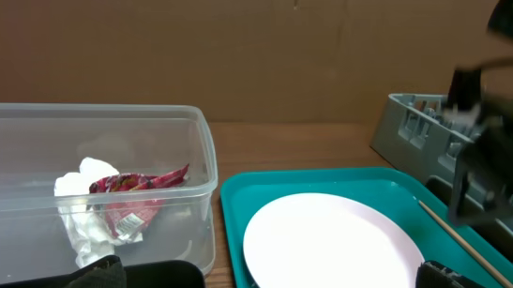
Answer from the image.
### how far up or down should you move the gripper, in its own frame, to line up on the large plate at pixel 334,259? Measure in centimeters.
down: 15.7

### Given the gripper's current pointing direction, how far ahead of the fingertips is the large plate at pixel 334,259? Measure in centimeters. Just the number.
17.3

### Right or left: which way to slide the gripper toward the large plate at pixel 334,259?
right

